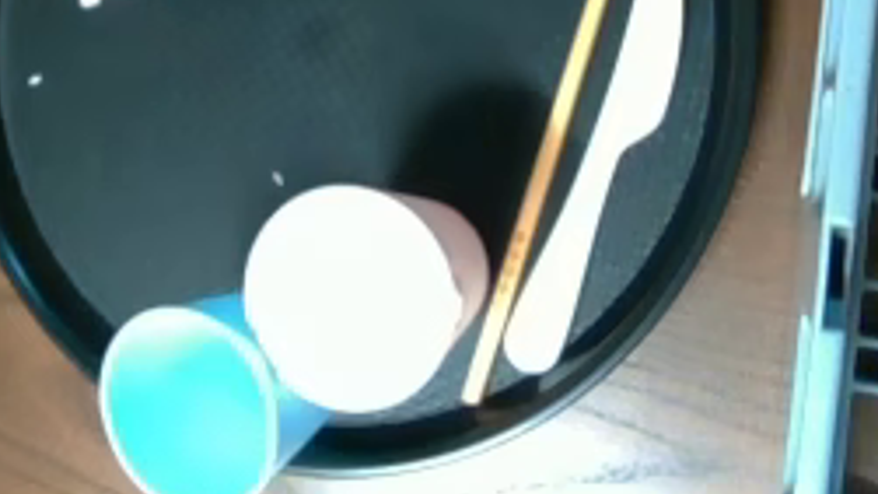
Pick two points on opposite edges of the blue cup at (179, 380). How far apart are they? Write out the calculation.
True size ≈ 7.5 cm
Endpoints: (134, 321), (261, 489)
Apparent size = √((261 − 134)² + (489 − 321)²) = 211 px
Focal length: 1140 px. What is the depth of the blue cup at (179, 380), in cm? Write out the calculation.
Distance = focal length × true size / apparent size = 1140 × 7.5 / 211 = 40.5 cm
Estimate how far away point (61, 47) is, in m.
0.532
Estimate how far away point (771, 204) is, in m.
0.424
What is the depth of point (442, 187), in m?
0.465
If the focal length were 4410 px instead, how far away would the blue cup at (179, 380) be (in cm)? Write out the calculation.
Distance = focal length × true size / apparent size = 4410 × 7.5 / 211 = 156.8 cm
